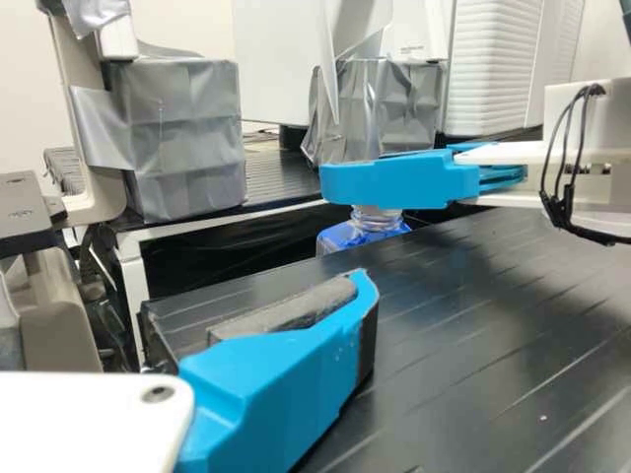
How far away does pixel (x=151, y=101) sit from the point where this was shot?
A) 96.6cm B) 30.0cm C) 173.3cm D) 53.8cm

B)

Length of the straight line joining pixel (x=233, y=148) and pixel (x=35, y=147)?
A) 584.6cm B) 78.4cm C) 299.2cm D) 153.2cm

B)

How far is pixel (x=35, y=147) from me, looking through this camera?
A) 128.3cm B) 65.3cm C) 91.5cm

C)

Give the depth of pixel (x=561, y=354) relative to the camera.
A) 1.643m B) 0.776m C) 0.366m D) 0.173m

D)

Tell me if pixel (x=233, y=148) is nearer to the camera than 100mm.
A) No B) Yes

A)

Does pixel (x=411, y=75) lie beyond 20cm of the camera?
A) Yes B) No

A)

